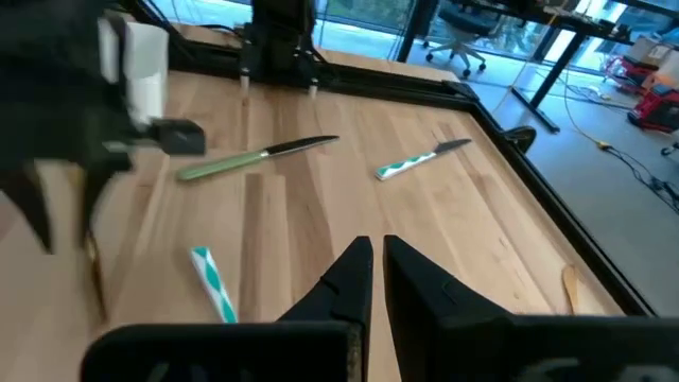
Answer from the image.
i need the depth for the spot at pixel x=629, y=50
about 4.275 m
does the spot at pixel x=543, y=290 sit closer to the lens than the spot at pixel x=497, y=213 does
yes
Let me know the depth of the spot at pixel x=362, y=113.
about 0.563 m
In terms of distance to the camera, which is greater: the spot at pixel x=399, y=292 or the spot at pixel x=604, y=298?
the spot at pixel x=604, y=298
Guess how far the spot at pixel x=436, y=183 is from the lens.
about 0.472 m
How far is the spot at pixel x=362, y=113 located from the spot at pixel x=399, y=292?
about 0.504 m
